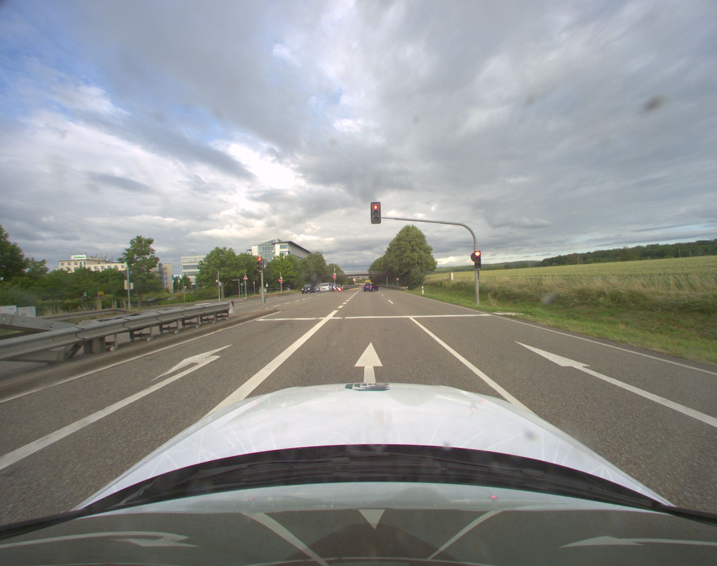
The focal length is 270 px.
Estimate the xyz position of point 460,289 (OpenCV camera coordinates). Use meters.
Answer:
(10.74, 0.86, 29.52)

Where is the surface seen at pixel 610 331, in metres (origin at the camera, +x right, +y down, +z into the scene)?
(7.12, 1.42, 7.72)

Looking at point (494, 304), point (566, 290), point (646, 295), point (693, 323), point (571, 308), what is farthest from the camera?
point (494, 304)

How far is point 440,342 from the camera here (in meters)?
6.59

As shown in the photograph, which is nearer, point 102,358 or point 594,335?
point 102,358

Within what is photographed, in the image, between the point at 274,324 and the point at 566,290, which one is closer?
the point at 274,324

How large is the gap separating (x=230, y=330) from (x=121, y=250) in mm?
56160

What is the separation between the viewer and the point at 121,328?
20.4ft

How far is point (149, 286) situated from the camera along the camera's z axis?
156 ft

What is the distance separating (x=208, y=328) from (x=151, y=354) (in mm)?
3014

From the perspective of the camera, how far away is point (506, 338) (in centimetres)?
698

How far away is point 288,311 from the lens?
15822 mm

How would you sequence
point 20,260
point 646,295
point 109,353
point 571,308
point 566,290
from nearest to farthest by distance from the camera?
point 109,353 → point 646,295 → point 571,308 → point 566,290 → point 20,260

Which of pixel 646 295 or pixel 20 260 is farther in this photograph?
pixel 20 260

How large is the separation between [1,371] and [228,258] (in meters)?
55.3

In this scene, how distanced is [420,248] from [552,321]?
164 ft

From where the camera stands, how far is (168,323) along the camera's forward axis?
7.94 meters

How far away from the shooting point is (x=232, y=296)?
189 ft

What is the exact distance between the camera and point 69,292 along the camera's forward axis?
47563 mm

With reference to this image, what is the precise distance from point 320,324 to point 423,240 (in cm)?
5204

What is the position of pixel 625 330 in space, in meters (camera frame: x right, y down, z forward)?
(7.56, 1.39, 7.74)

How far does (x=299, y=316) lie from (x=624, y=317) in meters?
13.1

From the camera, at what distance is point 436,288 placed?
3921 cm
